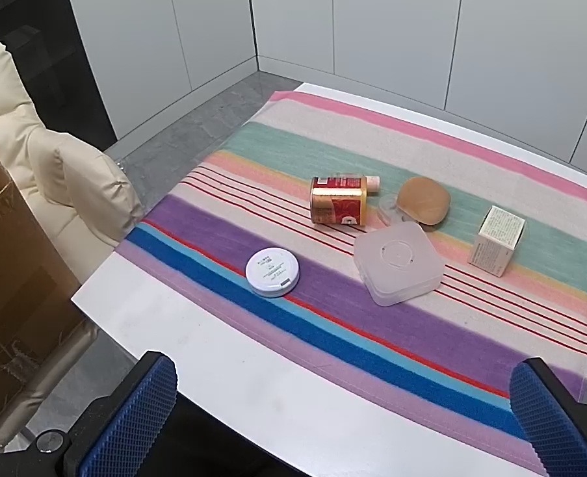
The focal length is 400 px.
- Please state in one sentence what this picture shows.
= The picture shows a white table partly covered by a multicoloured striped cloth, on which rest several small items, including a round white tin, a translucent square case, a red and gold container and a small carton.
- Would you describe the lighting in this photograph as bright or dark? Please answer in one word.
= Bright
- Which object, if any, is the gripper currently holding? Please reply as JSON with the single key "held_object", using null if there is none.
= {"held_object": null}
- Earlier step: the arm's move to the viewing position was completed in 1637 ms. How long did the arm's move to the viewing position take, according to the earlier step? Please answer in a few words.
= It took 1637 ms.
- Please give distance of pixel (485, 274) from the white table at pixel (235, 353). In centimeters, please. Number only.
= 27.7
